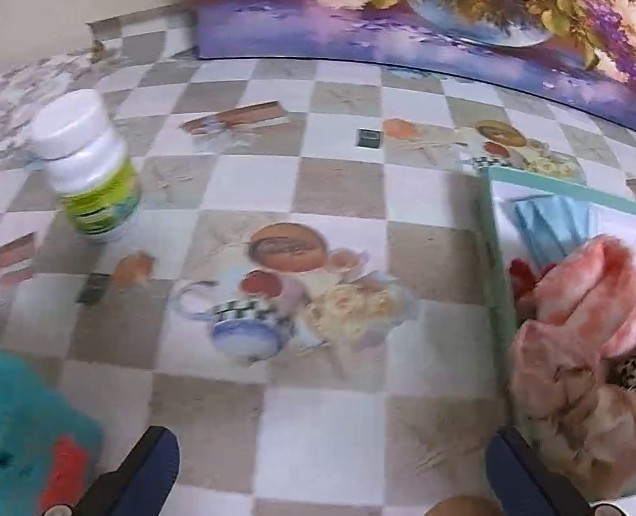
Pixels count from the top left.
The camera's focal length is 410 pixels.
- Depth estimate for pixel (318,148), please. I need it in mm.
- 323 mm
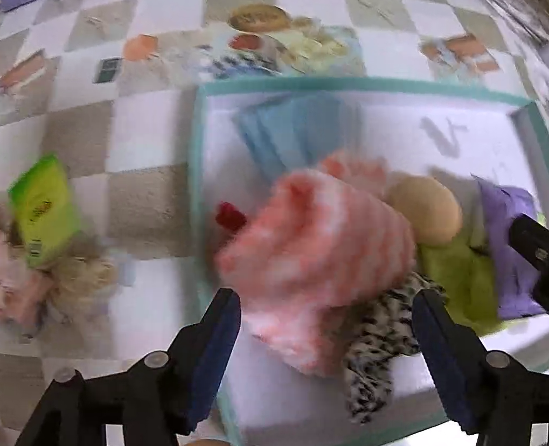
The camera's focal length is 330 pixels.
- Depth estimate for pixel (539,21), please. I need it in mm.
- 307 mm
